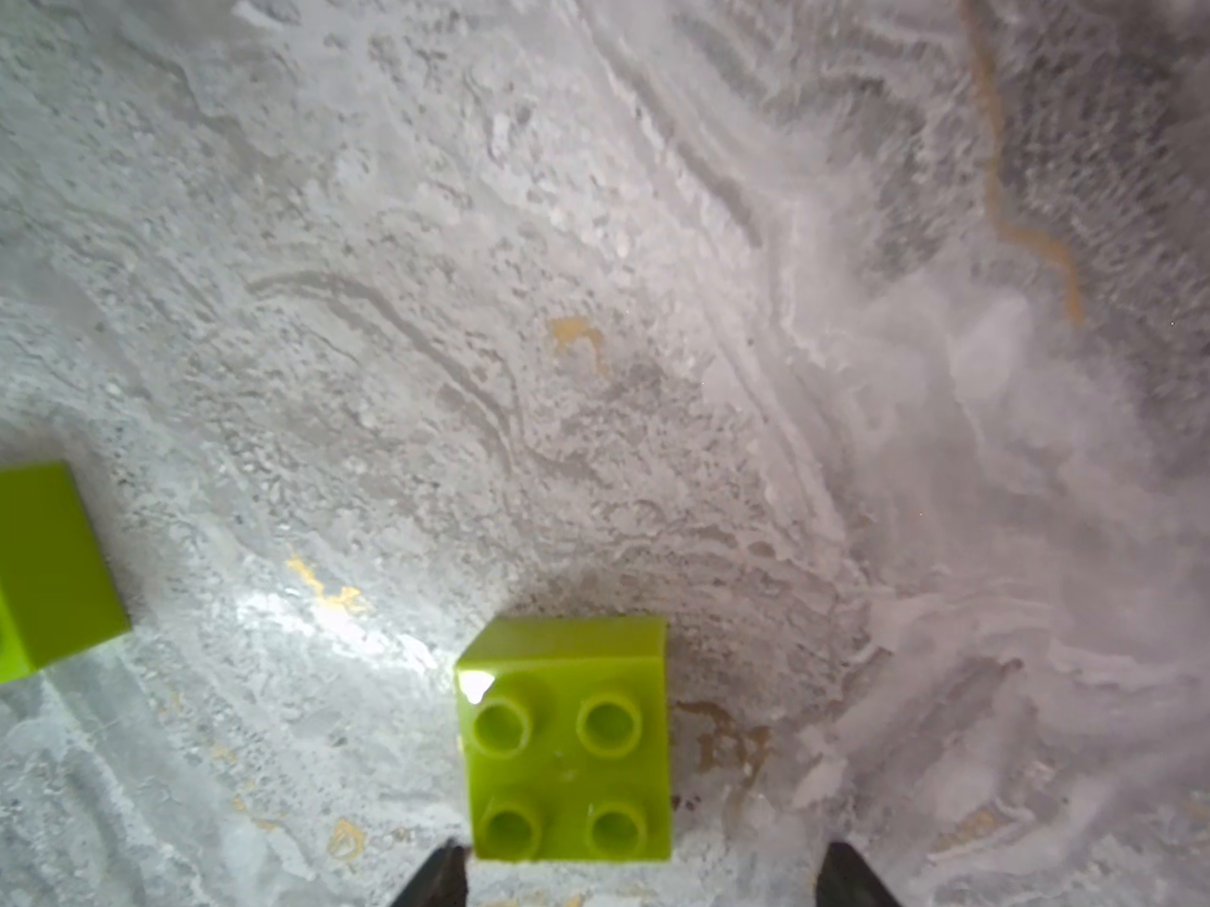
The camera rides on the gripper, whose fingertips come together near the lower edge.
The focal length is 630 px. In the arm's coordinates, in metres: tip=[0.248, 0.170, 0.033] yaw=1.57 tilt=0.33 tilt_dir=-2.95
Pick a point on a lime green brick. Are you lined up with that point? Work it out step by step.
Lime green brick: pixel (565, 743)
Where the gripper would land: (637, 873)
Offset right in the picture ≈ -0.011 m
Offset up in the picture ≈ 0.020 m
Picture right, in the arm's axes = (cos(yaw), sin(yaw)) = (cos(1.57), sin(1.57)) = (0.001, 1.000)
Picture up, in the arm's axes = (-sin(yaw), cos(yaw)) = (-1.000, 0.001)
Move = offset right × picture right + offset up × picture up = -0.011 × (0.001, 1.000) + 0.020 × (-1.000, 0.001) = (-0.020, -0.011) m
Goal = tip + move = (0.248, 0.170) + (-0.020, -0.011) = (0.228, 0.159) m
Distance to move = √((-0.020)² + (-0.011)²) = 0.023 m
Lined up (within 0.02 m)? 0.023 ≥ 0.02, so no
